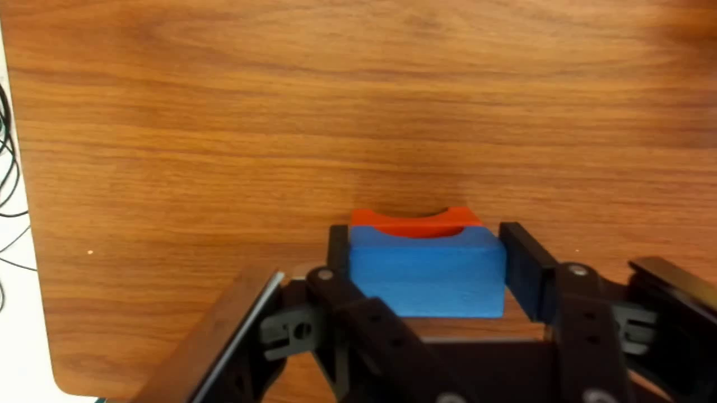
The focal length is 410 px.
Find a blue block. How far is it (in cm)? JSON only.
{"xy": [434, 276], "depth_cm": 15.6}
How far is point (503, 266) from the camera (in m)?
0.157
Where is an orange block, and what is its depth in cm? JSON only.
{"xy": [444, 224], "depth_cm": 18.2}
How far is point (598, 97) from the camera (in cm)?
20.5
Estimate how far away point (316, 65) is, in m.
0.206
